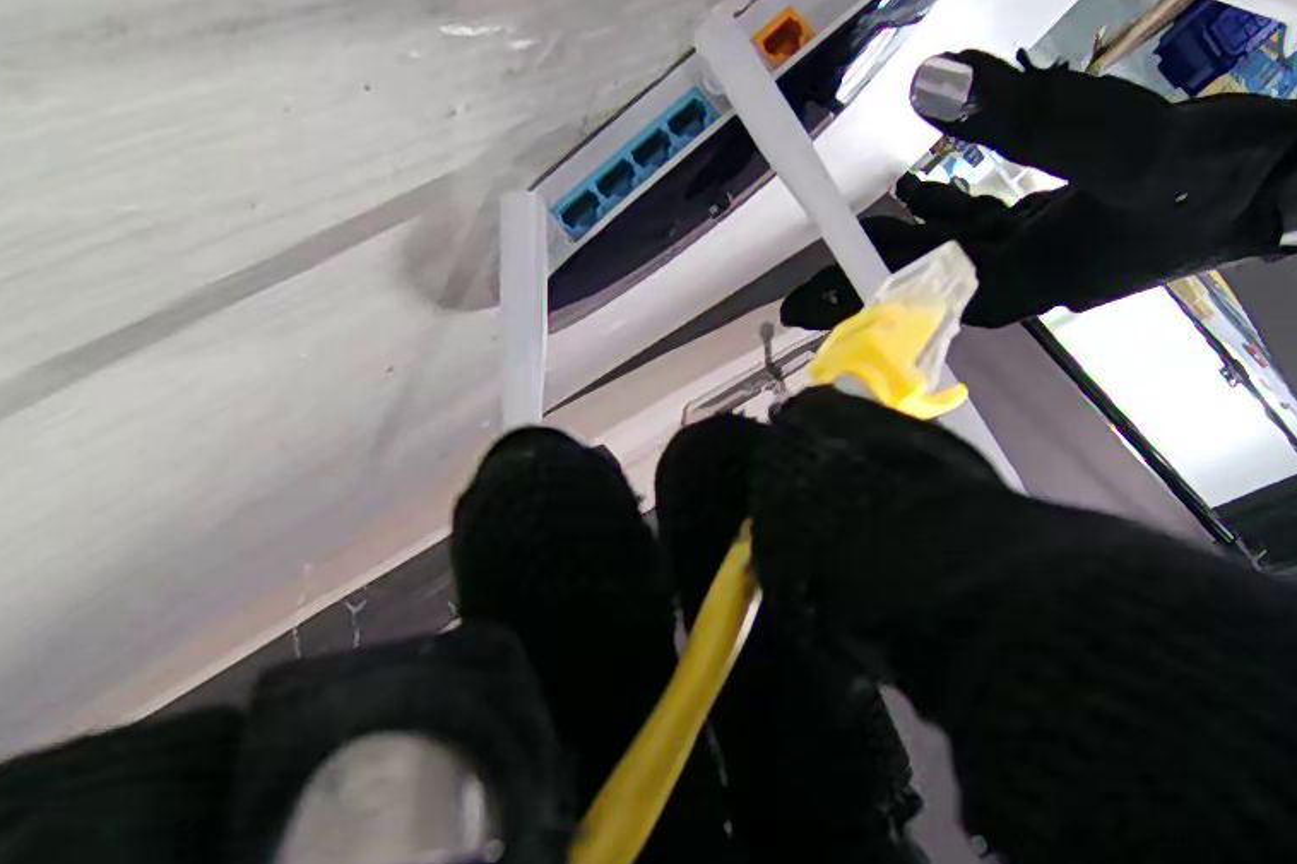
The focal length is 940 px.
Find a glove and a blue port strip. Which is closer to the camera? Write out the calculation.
Glove: pixel (1174, 168), depth ≈ 26.2 cm
Blue port strip: pixel (589, 202), depth ≈ 29.6 cm
Compare the depths: 26.2 < 29.6
Closer: glove
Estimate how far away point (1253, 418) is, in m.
1.674
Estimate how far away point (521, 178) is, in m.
0.285
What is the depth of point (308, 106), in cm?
18.5
